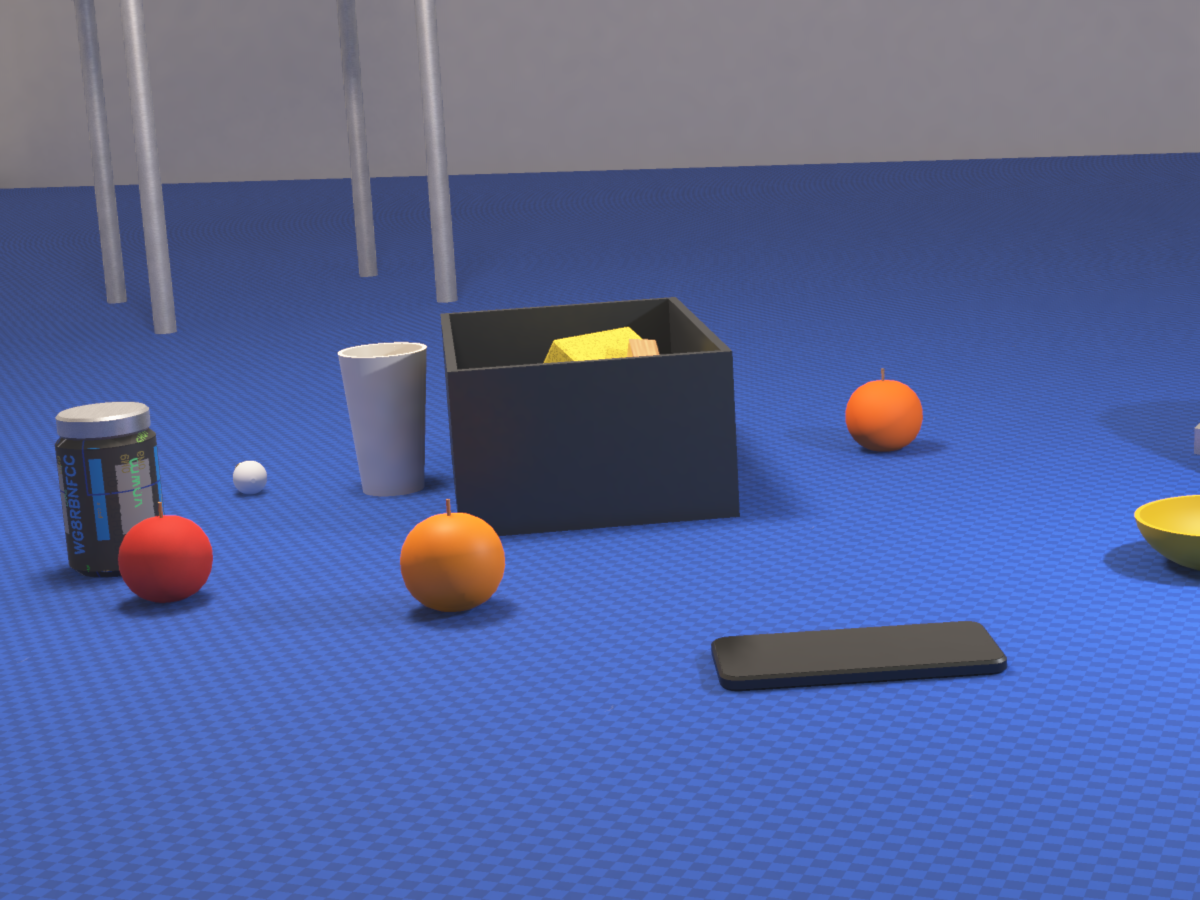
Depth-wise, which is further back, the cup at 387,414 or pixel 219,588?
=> The cup at 387,414.
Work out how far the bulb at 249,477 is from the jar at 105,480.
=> Roughly 0.24 m.
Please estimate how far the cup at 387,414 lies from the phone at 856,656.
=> Roughly 0.56 m.
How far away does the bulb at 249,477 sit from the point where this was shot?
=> Roughly 1.55 m.
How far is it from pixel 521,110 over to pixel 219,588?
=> Roughly 3.83 m.
